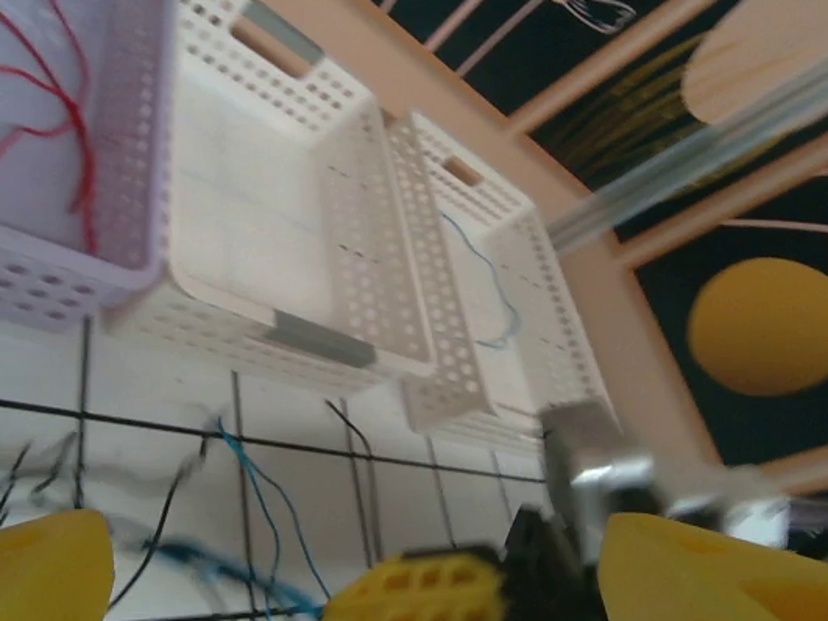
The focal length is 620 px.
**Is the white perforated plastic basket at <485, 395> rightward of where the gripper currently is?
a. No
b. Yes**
b

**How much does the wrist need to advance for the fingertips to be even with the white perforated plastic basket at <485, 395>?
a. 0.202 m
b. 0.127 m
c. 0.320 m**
c

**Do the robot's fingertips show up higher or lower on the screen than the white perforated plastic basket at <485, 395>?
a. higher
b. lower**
b

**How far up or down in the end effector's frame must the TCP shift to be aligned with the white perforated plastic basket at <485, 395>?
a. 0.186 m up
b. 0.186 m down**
b

